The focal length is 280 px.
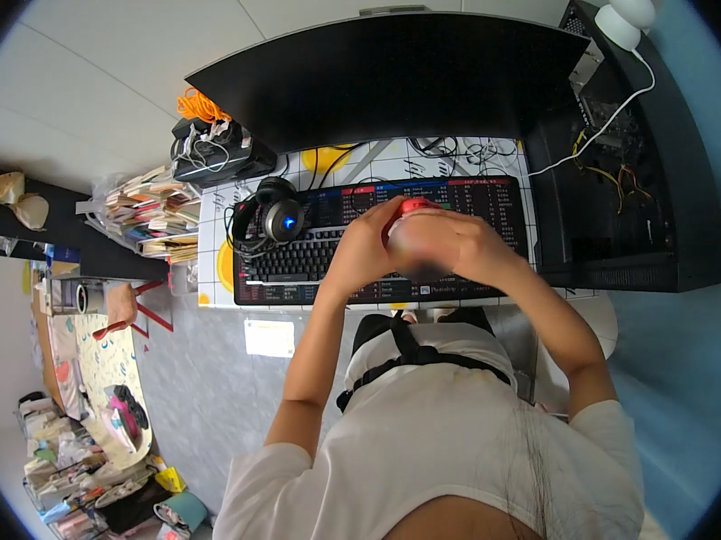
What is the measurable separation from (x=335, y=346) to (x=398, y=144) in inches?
20.47

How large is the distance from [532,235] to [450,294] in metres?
0.243

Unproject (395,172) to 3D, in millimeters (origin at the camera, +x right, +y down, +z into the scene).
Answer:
(83, -236, 638)

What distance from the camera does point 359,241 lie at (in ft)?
1.032

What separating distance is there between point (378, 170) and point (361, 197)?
0.267 feet

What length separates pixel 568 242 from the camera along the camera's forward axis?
0.427 meters

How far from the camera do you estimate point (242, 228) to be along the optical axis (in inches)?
26.69

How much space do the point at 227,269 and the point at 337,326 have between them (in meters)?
0.524

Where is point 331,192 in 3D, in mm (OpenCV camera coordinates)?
(-71, -191, 666)

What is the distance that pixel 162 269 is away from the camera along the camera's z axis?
5.535ft

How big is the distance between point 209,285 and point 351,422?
0.690 metres

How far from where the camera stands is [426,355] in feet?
1.229

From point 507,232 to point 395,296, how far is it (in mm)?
306

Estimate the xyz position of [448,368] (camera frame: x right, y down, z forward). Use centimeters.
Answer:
(11.8, 13.3, 34.5)

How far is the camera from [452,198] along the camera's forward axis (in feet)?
1.973

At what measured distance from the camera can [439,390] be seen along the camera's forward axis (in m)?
0.285

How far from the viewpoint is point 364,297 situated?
645 millimetres

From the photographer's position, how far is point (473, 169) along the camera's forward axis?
59.4 centimetres
